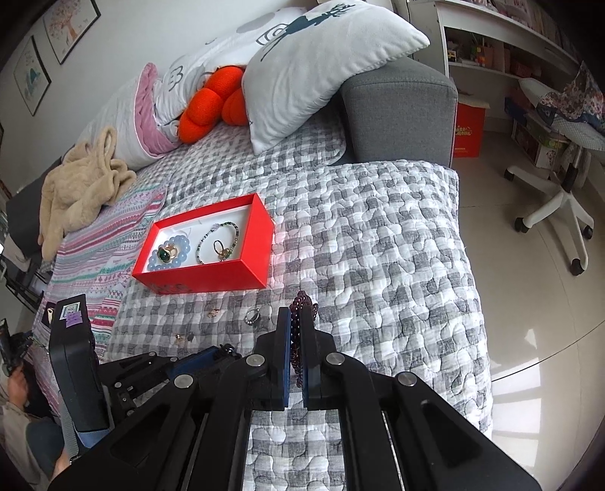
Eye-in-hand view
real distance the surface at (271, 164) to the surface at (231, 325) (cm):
31
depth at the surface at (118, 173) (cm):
65
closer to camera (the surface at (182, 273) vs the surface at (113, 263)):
surface at (182, 273)
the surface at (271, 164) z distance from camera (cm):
42
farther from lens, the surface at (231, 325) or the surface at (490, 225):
surface at (490, 225)
